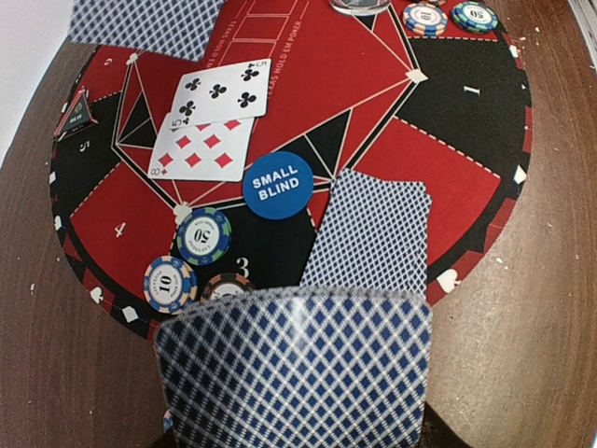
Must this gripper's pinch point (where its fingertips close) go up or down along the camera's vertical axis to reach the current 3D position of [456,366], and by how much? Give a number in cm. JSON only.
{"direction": "down", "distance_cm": 3.0}

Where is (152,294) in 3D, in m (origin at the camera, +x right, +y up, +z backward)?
(-0.109, -0.043, -0.201)

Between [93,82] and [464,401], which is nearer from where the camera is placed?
[464,401]

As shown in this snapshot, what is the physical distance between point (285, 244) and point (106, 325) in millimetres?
164

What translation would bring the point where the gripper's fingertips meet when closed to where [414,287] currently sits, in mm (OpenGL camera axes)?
(64, 21, -86)

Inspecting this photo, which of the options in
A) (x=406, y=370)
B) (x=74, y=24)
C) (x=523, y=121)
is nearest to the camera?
(x=406, y=370)

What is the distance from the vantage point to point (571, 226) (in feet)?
0.569

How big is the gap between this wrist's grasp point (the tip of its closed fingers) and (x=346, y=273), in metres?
0.101

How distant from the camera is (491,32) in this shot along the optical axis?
0.213 m

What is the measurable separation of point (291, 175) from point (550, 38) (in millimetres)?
298

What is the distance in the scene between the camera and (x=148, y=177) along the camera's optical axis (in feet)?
0.751

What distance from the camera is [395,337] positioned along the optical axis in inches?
2.37

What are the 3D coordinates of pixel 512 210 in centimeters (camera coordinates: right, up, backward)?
(14.0, 1.6, -18.2)

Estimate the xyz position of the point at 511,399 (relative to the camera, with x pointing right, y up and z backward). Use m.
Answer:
(0.136, -0.110, -0.158)

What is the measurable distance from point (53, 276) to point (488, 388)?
14.61 inches

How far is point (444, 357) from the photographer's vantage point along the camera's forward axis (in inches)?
6.81

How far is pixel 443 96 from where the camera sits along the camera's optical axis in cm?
20.5

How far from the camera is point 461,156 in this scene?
195 millimetres

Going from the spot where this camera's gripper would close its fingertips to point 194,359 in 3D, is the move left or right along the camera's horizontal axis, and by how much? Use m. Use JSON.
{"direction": "left", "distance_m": 0.024}

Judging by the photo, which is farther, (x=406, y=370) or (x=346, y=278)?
(x=346, y=278)

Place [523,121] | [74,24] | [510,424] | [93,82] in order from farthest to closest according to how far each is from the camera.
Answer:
[93,82]
[523,121]
[510,424]
[74,24]

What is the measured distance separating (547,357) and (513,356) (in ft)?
0.095

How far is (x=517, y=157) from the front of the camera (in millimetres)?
188

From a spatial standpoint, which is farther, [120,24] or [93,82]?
[93,82]

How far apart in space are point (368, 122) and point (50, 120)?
1.222 feet

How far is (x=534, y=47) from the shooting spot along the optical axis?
0.206 m

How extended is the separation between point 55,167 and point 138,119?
120 mm
